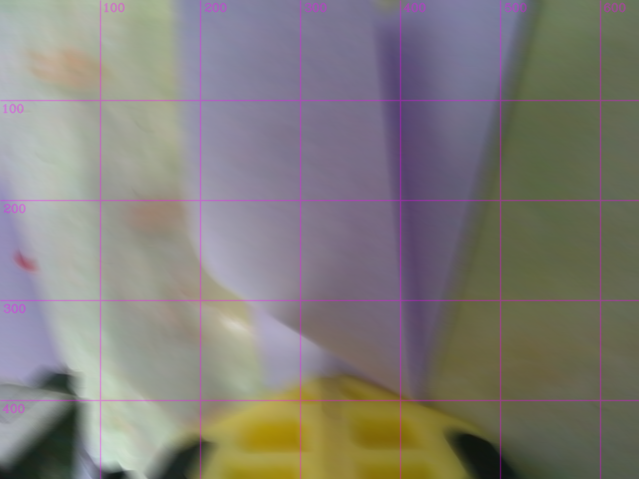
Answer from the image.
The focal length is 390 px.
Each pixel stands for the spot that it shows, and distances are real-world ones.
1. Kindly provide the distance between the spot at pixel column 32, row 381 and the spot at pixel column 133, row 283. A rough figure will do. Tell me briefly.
About 0.52 m apart.
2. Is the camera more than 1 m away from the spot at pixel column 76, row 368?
no
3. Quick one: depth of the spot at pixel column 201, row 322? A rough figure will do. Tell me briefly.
0.15 m.
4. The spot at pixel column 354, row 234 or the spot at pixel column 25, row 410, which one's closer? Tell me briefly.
Should be the spot at pixel column 354, row 234.
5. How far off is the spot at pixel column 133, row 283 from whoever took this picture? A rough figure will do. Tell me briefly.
Around 0.20 m.
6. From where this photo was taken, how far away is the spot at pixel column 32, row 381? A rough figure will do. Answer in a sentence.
It's 0.56 m away.
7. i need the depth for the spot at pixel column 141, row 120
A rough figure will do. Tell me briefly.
Roughly 0.14 m.
